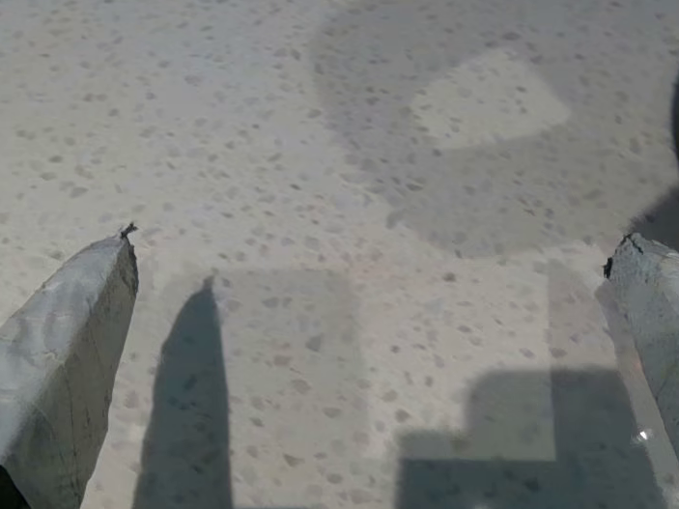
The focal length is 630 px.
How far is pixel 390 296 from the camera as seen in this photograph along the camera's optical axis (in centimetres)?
15.3

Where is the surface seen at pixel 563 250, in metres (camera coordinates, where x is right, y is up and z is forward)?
(0.055, 0.001, 0.156)

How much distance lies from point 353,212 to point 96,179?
2.93 inches

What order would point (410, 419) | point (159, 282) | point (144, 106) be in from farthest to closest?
point (144, 106) > point (159, 282) > point (410, 419)

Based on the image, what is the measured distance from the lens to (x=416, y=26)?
200 mm

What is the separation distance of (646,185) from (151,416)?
136 millimetres

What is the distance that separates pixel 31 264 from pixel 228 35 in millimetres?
95

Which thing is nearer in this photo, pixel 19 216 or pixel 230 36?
pixel 19 216

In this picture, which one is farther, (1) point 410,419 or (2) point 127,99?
(2) point 127,99

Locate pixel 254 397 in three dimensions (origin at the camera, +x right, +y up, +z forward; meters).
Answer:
(-0.019, -0.033, 0.142)

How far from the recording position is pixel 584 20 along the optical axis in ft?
0.64

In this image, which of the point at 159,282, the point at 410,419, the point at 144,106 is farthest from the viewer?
the point at 144,106

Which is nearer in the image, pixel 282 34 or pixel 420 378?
pixel 420 378

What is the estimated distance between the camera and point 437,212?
164mm

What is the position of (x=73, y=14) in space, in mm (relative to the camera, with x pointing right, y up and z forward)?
(-90, 82, 214)

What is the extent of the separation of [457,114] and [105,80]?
4.28 inches

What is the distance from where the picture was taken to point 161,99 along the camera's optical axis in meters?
0.19

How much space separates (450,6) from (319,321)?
0.380ft

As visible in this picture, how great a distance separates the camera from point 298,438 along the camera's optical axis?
5.37 inches

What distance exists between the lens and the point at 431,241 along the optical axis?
160mm

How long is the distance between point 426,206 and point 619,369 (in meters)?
0.06

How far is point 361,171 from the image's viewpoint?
17.3cm

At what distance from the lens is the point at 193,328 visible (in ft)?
0.50
